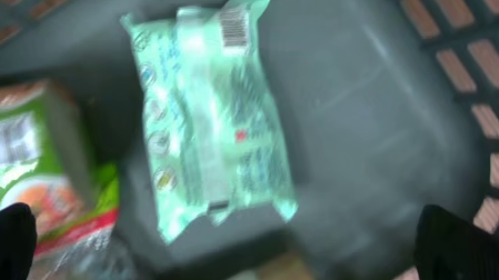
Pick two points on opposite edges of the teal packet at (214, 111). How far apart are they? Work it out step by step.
Physical size ~ 11.1 cm
Edges: (196, 7), (232, 210)
Size in pixels = sqrt((232 - 196)**2 + (210 - 7)**2) = 206 px
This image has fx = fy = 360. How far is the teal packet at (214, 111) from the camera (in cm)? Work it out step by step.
Depth = focal length * physical size / size in pixels = 360 * 11.1 / 206 = 19.4 cm
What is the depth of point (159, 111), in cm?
18.7
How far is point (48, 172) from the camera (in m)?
0.151
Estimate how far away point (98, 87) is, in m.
0.217
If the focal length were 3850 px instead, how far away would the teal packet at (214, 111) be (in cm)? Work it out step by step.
Depth = focal length * physical size / size in pixels = 3850 * 11.1 / 206 = 207.5 cm
